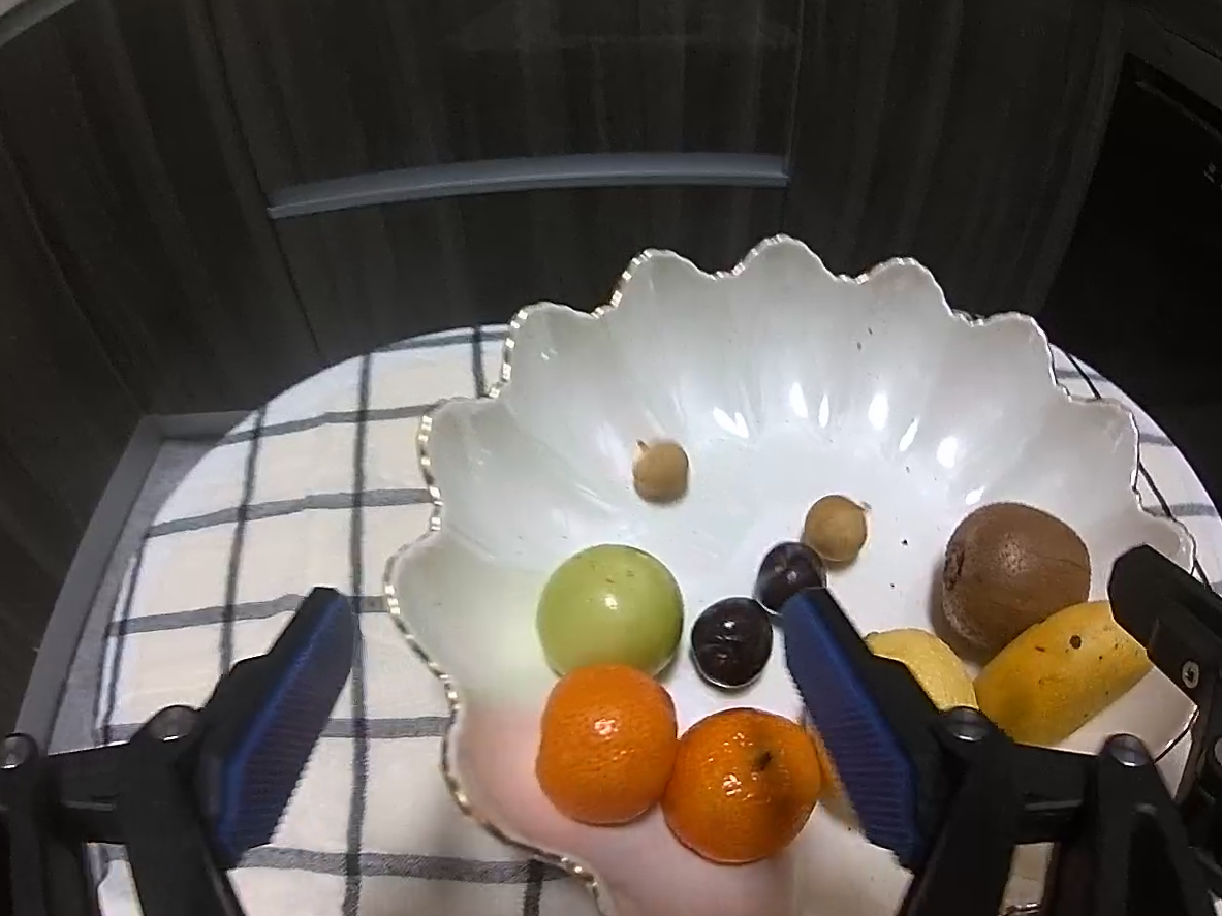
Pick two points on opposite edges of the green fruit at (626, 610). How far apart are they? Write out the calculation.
Real span: about 4.6 cm
Opposite edges: (536, 612), (683, 609)
Apparent span = sqrt((683 - 536)^2 + (612 - 609)^2) = 147 px
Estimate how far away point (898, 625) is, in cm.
21.2
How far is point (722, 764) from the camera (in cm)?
15.2
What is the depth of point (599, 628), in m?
0.179
